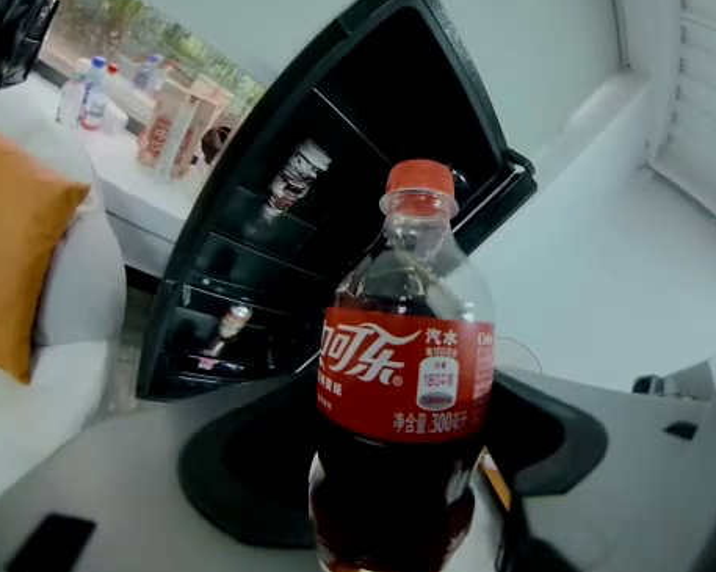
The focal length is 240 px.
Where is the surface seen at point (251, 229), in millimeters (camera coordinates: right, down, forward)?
(-277, -139, 582)

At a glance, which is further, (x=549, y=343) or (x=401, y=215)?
(x=549, y=343)

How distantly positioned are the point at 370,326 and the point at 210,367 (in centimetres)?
80.3

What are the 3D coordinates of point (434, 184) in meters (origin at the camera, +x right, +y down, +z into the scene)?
(0.034, -0.046, 0.096)

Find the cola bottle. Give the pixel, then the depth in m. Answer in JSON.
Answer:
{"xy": [403, 390], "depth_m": 0.075}

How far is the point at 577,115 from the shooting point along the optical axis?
0.789 metres

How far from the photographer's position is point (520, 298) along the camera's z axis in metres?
1.535

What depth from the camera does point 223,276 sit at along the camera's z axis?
705mm

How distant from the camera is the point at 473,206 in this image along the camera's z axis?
1.253 ft

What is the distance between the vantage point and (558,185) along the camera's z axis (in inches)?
35.38

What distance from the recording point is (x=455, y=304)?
76 mm

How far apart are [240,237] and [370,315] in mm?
639

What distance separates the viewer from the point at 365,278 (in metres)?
0.091

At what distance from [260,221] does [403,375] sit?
588 mm

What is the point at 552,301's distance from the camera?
1.412 m

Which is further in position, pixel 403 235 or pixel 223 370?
pixel 223 370

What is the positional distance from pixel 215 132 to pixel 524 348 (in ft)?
6.999

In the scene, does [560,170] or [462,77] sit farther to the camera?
[560,170]
